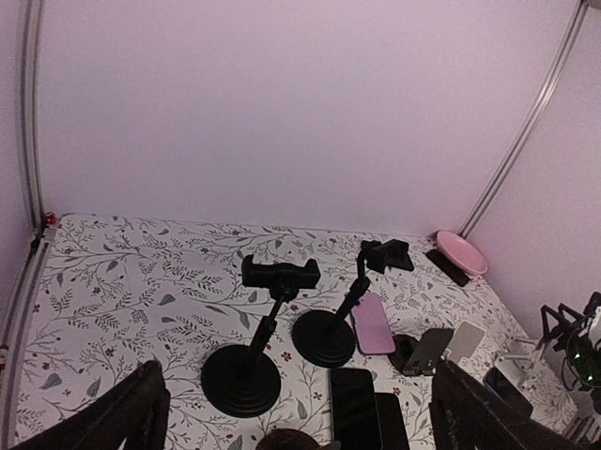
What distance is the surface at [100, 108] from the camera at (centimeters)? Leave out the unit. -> 44.4
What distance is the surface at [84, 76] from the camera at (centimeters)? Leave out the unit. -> 40.1
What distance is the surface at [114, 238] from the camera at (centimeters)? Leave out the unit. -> 53.1
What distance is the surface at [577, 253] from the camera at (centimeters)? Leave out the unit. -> 63.9
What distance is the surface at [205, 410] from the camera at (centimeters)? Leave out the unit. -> 35.4
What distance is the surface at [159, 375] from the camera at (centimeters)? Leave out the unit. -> 8.9
